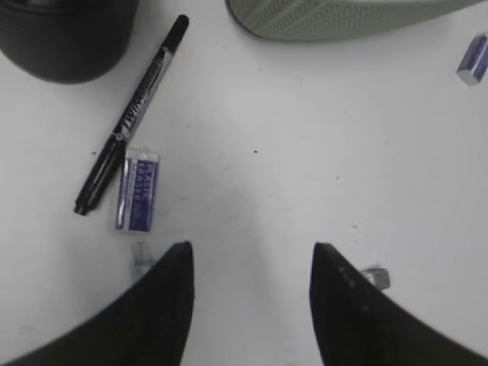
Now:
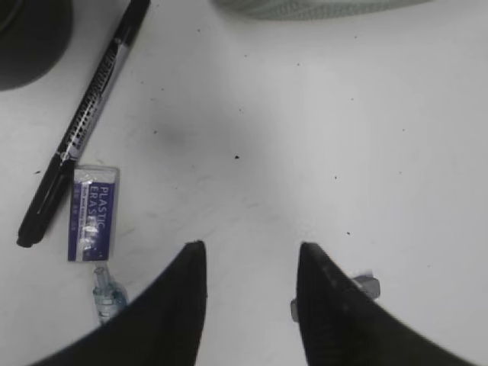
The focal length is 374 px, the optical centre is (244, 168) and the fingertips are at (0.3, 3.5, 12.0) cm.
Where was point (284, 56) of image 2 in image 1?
[289, 71]
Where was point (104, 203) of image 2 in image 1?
[148, 178]
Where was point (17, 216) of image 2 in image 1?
[74, 187]
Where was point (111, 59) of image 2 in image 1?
[159, 62]
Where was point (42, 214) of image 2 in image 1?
[97, 184]
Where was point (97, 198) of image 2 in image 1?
[144, 174]
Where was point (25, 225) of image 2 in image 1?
[83, 193]
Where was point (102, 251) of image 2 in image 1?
[145, 222]
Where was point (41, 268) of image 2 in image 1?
[91, 236]
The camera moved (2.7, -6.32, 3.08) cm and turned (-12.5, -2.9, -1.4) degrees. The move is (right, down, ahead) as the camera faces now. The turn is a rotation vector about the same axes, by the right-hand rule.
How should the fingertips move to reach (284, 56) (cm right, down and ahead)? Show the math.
Match in image 1: (289, 71)
Lens distortion: small
Without the rotation = (289, 71) rotated by (12.5, 2.9, 1.4) degrees = (317, -23)
Shift in y = -23 - 56 = -79 px
Pixels from centre = -23 - 168 = -191 px
Depth = (focal length * move down - pixels from centre * move ahead) / shift = (374 * (-6.32) - (-191) * 3.08) / (-79) = (-2363.68 - (-588.28)) / (-79) = -1775.4 / (-79) = 22.5 cm
Right of the camera = (x - centre x) * depth / focal length = (284 - 244) * 22.5 / 374 = 2.4 cm
Down from the camera = (y - centre y) * depth / focal length = (56 - 168) * 22.5 / 374 = -6.7 cm
Offset = (right, down, depth) - fingertips = (2.4, -6.7, 22.5) - (0.3, 3.5, 12.0) = (2.1, -10.2, 10.5) cm
Would the fingertips close on that exact spot? no
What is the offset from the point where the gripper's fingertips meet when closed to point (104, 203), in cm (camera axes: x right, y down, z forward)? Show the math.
Match in image 1: (148, 178)
Lens distortion: small
Without the rotation = (148, 178) rotated by (12.5, 2.9, 1.4) degrees = (167, 94)
Shift in y = 94 - 203 = -109 px
Pixels from centre = 94 - 168 = -74 px
Depth = (focal length * move down - pixels from centre * move ahead) / shift = (374 * (-6.32) - (-74) * 3.08) / (-109) = (-2363.68 - (-227.92)) / (-109) = -2135.76 / (-109) = 19.6 cm
Right of the camera = (x - centre x) * depth / focal length = (104 - 244) * 19.6 / 374 = -7.3 cm
Down from the camera = (y - centre y) * depth / focal length = (203 - 168) * 19.6 / 374 = 1.8 cm
Offset = (right, down, depth) - fingertips = (-7.3, 1.8, 19.6) - (0.3, 3.5, 12.0) = (-7.6, -1.7, 7.6) cm
Would the fingertips close on that exact spot? no
